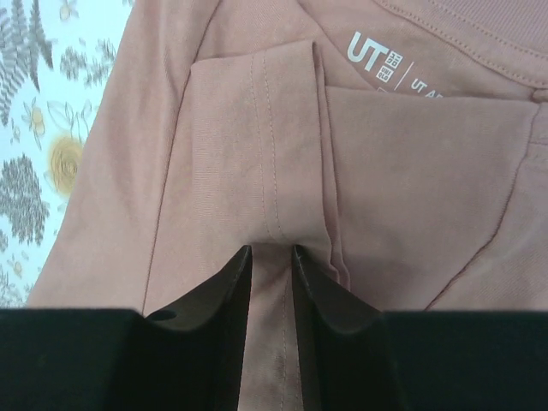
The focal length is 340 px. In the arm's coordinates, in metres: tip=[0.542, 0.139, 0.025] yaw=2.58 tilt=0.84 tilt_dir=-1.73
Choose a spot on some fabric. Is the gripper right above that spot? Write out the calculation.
Fabric: at (284, 126)
Spot straight below the gripper: (276, 249)
Gap right in the image ~ 0.004 m
Gap up in the image ~ 0.056 m
Image right, in the arm's axes = (cos(yaw), sin(yaw)) = (cos(2.58), sin(2.58)) = (-0.846, 0.533)
Image up, in the arm's axes = (-sin(yaw), cos(yaw)) = (-0.533, -0.846)
Move = gap right * image right + gap up * image up = 0.004 * (-0.846, 0.533) + 0.056 * (-0.533, -0.846) = (-0.033, -0.045) m
Goal = tip + move = (0.542, 0.139) + (-0.033, -0.045) = (0.509, 0.094) m
Length of the move = sqrt((-0.033)**2 + (-0.045)**2) = 0.056 m
Lined up (within 0.02 m)? 0.056 >= 0.02, so no
